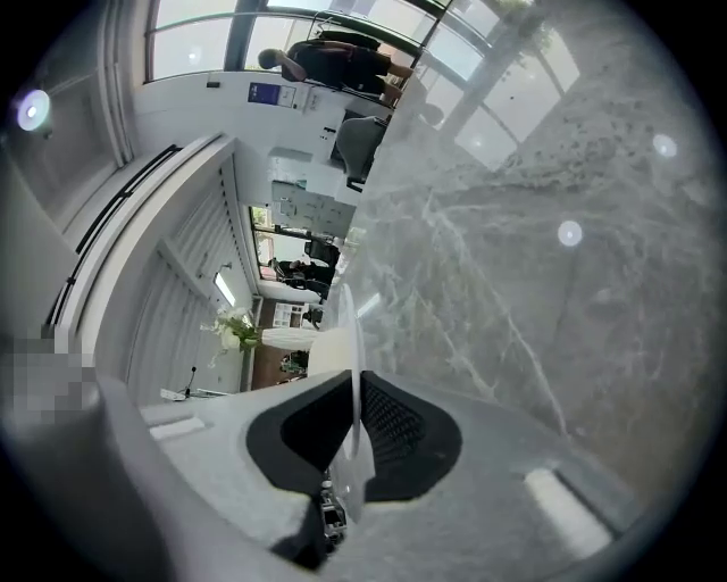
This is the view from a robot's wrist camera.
- which one closer to camera, pixel (x=435, y=168) or pixel (x=356, y=179)? Answer in JSON.
- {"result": "pixel (x=435, y=168)"}
- If you measured straight from pixel (x=295, y=302) to pixel (x=368, y=157) with a ruler, what would you get in millimeters? Answer in JSON.
- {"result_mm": 5268}
- I'd like the distance from the camera to pixel (x=437, y=325). In millimeters, please. Answer in JSON.
- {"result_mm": 147}
- Pixel (x=356, y=179) and pixel (x=236, y=150): distance in millimeters? Answer in JSON.
- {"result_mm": 2667}
- Pixel (x=435, y=168) from pixel (x=397, y=269), distance in millimeters? Answer in JSON.
- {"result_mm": 134}
